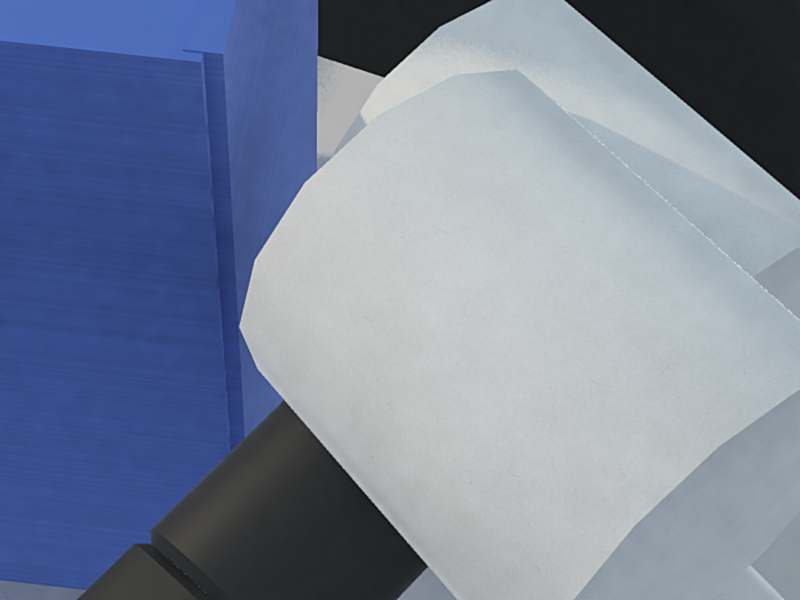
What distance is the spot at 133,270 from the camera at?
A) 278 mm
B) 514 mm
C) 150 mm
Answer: B)
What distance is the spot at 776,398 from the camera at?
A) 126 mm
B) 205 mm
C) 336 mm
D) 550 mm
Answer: C)
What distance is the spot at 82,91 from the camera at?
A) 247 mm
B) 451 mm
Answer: B)
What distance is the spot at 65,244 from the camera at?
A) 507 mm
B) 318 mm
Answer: A)
